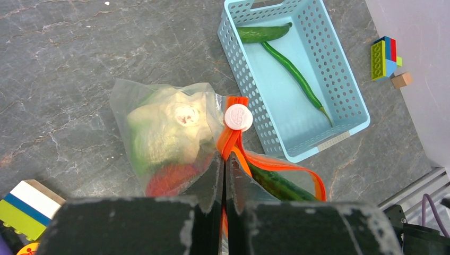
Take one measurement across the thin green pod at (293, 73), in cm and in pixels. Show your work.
True size ~ 19.0 cm
Opposite edges: (266, 42), (324, 109)
Size in pixels = sqrt((324 - 266)**2 + (109 - 42)**2) = 89 px
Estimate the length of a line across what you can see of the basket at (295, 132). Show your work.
True size ~ 21.6 cm
Opposite edges: (240, 90), (342, 48)
Size in pixels = sqrt((342 - 240)**2 + (90 - 48)**2) = 110 px
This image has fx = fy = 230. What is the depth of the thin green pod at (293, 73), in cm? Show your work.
Distance from the camera = focal length * true size / size in pixels = 230 * 19.0 / 89 = 49.1 cm
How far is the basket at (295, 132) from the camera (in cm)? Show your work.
Distance from the camera = focal length * true size / size in pixels = 230 * 21.6 / 110 = 45.2 cm
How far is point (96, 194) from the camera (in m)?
0.35
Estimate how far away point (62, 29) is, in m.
0.37
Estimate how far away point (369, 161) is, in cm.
53.2
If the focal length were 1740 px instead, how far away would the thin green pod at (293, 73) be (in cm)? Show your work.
Distance from the camera = focal length * true size / size in pixels = 1740 * 19.0 / 89 = 371.5 cm
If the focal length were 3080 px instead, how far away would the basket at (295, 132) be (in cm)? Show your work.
Distance from the camera = focal length * true size / size in pixels = 3080 * 21.6 / 110 = 604.8 cm
